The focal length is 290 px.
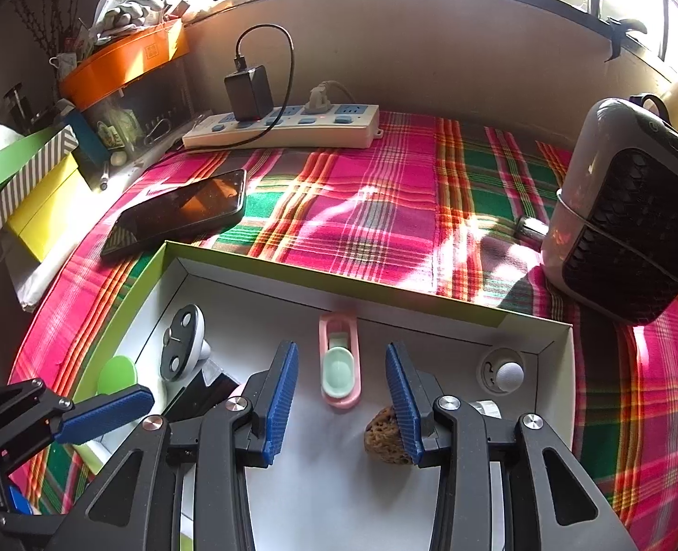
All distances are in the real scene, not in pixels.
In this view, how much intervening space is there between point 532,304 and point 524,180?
0.508 ft

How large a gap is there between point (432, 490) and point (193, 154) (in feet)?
1.390

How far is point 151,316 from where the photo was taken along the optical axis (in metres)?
0.160

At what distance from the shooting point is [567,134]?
275mm

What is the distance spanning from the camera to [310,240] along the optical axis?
0.651 feet

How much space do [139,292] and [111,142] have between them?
434mm

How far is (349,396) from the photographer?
114mm

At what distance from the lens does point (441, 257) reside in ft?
0.592

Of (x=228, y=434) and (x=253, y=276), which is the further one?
(x=253, y=276)

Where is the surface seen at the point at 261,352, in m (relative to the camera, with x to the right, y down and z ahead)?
(-0.042, 0.042, 0.150)

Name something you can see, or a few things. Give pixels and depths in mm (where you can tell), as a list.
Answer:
- dark phone [178, 211]: 226 mm
- white power strip [286, 127]: 279 mm
- small grey heater [631, 207]
- black charger [248, 92]: 271 mm
- shallow white box [435, 309]: 127 mm

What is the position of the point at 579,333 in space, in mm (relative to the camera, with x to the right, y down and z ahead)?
(155, 37, 134)

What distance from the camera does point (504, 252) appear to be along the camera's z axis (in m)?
0.177

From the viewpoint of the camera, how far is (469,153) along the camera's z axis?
0.867ft

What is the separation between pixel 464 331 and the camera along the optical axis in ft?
0.436

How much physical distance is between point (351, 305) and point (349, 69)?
0.374 meters

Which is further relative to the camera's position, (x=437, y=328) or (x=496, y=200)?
(x=496, y=200)

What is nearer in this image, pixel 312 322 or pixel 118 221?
pixel 312 322
